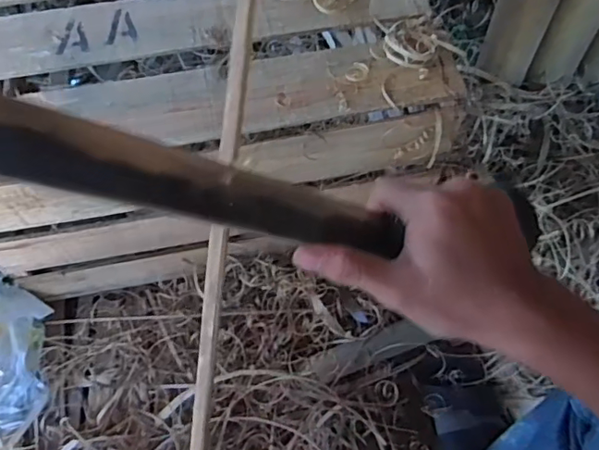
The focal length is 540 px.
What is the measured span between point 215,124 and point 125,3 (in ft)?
0.707

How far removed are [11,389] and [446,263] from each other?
65.2 cm

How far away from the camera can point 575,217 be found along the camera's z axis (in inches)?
30.70

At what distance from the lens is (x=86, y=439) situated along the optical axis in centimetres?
72.8

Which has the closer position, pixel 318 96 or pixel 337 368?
pixel 318 96

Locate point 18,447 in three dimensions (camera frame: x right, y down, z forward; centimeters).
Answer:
(-38.5, 30.3, 72.4)

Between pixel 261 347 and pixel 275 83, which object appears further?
pixel 261 347

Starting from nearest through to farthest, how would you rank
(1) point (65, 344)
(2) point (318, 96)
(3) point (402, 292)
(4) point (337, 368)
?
(3) point (402, 292), (2) point (318, 96), (4) point (337, 368), (1) point (65, 344)

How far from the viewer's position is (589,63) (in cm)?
93.7

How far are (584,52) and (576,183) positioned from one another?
246 mm

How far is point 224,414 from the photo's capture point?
70.0 cm

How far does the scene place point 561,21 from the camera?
853mm

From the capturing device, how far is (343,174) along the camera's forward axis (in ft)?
2.050

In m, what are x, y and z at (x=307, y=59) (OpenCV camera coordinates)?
(0.008, -0.181, 0.580)

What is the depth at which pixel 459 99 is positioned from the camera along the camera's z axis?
56.3cm

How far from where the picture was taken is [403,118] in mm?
563

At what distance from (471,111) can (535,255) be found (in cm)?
24.4

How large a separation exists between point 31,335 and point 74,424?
14.3 cm

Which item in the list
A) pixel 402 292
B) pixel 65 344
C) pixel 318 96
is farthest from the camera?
pixel 65 344

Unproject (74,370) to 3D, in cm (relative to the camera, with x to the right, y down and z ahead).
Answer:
(-32.8, 21.1, 77.0)

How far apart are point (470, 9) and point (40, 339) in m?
1.016

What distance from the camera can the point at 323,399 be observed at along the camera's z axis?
0.699m

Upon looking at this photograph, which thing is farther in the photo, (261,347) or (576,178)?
(576,178)
